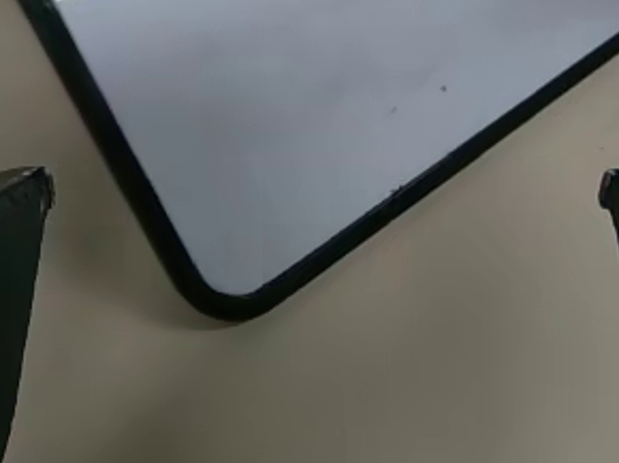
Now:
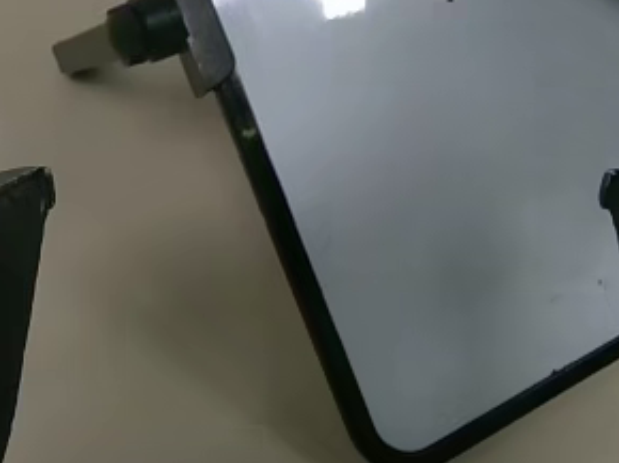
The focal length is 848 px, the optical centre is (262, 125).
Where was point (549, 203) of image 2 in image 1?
[379, 9]
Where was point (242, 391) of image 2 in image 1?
[58, 253]
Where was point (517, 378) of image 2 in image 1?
[356, 202]
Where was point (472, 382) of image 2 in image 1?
[307, 212]
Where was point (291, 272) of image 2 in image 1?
[85, 113]
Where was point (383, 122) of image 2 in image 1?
out of view
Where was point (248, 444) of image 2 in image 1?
[68, 310]
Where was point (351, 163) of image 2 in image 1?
out of view
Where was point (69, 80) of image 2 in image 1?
out of view
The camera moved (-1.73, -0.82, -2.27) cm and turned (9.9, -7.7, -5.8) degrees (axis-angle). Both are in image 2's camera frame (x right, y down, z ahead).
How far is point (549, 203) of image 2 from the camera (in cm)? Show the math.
In image 1: (379, 9)
Lens distortion: small
With the camera's turn undone = (379, 9) rotated by (-9.9, 7.7, 5.8) degrees = (501, 174)
Disparity in x = 501 - 549 = -48 px
Pixels from centre = 501 - 262 = 239 px
Depth = (focal length * move right - pixels from centre * move ahead) / disparity = (848 * (-1.73) - 239 * (-2.27)) / (-48) = (-1467.04 - (-542.53)) / (-48) = -924.51 / (-48) = 19.3 cm
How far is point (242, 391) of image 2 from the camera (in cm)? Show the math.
In image 1: (58, 253)
Lens distortion: small
With the camera's turn undone = (58, 253) rotated by (-9.9, 7.7, 5.8) degrees = (150, 387)
Disparity in x = 150 - 242 = -92 px
Pixels from centre = 150 - 262 = -112 px
Depth = (focal length * move right - pixels from centre * move ahead) / disparity = (848 * (-1.73) - (-112) * (-2.27)) / (-92) = (-1467.04 - 254.24) / (-92) = -1721.28 / (-92) = 18.7 cm
